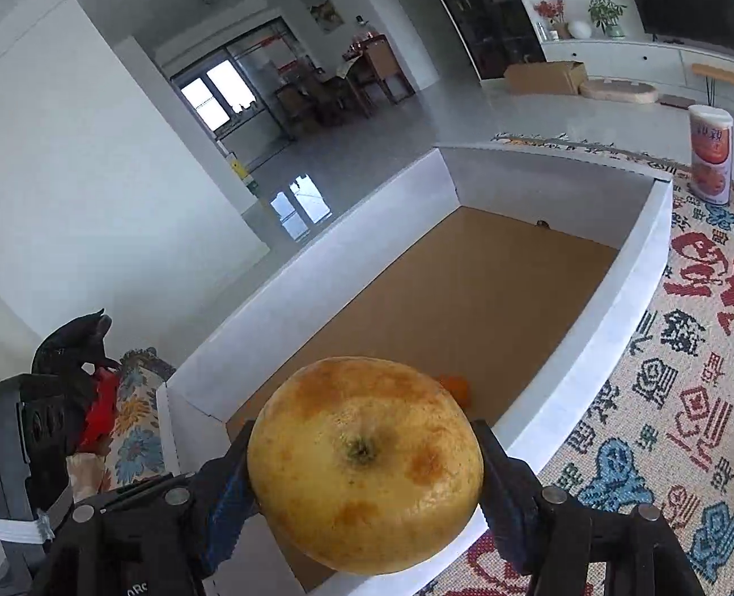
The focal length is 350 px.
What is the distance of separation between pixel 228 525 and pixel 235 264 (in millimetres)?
2102

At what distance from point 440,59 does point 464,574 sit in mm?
4779

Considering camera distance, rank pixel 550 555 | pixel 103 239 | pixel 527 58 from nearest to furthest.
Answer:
pixel 550 555
pixel 103 239
pixel 527 58

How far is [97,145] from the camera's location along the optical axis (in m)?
1.29

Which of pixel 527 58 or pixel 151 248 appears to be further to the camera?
pixel 527 58

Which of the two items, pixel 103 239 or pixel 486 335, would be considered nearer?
pixel 486 335

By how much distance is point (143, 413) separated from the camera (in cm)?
71.1

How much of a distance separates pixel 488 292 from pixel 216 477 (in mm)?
318

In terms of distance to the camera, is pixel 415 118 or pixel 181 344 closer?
pixel 181 344

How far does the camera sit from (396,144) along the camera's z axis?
2.57 m

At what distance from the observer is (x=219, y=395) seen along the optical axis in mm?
377

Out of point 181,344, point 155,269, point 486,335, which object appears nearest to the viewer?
point 486,335

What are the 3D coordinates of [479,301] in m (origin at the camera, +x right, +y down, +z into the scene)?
(0.113, 0.002, 0.340)

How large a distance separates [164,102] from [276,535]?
3.45 metres

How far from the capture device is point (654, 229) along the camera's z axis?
0.611ft

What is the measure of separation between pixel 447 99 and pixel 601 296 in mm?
3520

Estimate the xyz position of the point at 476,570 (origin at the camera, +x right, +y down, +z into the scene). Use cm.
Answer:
(7.7, 18.2, 17.4)

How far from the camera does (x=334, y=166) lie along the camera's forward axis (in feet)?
9.42

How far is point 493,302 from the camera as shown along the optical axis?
33.0 centimetres

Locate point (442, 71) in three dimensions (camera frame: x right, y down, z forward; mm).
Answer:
(949, -2922, 3700)

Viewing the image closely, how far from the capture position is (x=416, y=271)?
1.384 feet

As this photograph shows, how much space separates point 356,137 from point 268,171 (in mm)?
1338

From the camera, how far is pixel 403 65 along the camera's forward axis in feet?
11.60
